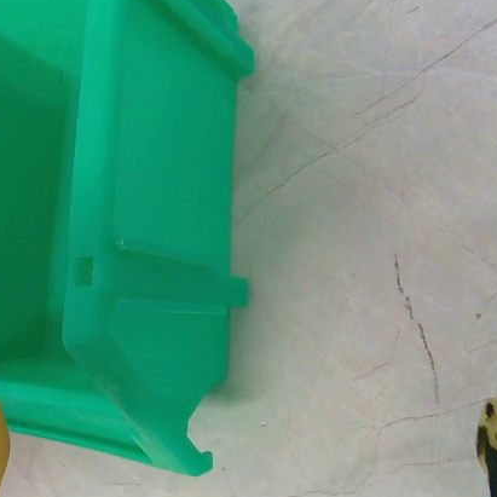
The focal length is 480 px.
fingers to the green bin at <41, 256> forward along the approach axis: 12.9 centimeters
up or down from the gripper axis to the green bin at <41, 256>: Down
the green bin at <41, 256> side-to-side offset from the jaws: Left 9.2 centimeters
